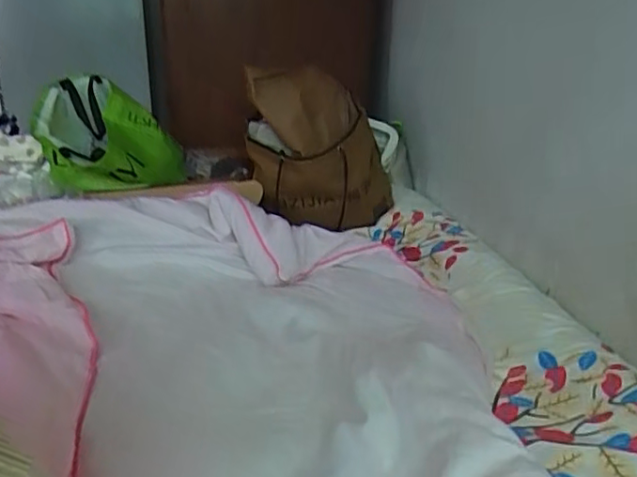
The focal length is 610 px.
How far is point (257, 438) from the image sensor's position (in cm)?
75.7

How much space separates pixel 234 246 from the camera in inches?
47.69

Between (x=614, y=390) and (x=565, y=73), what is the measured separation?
45.2 cm

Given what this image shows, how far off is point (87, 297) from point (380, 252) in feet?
1.74

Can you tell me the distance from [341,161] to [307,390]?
56.0cm

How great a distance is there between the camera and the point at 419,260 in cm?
120.3

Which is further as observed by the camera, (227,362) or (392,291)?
(392,291)

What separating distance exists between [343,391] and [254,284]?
1.318 feet

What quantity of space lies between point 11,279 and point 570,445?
899 millimetres

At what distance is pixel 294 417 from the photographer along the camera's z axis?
30.51 inches

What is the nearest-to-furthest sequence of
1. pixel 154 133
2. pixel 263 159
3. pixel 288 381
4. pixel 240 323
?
pixel 288 381 < pixel 240 323 < pixel 263 159 < pixel 154 133

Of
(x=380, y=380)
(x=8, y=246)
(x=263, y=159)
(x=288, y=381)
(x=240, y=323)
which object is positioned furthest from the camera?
(x=263, y=159)

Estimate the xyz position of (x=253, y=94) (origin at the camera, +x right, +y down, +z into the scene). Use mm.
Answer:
(-134, -297, 1246)

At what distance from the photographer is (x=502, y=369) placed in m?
0.86

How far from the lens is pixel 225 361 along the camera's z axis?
91.8 cm

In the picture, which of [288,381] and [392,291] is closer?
[288,381]

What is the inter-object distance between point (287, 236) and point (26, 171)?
2.303 ft

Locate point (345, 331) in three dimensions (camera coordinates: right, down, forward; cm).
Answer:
(4.1, 14.3, 92.4)

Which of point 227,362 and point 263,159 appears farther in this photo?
point 263,159

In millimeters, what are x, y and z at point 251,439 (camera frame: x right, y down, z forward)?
(-84, 252, 757)

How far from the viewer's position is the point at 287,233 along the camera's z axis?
120.9 centimetres

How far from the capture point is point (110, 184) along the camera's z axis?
51.57 inches

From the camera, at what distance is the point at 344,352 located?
861 mm
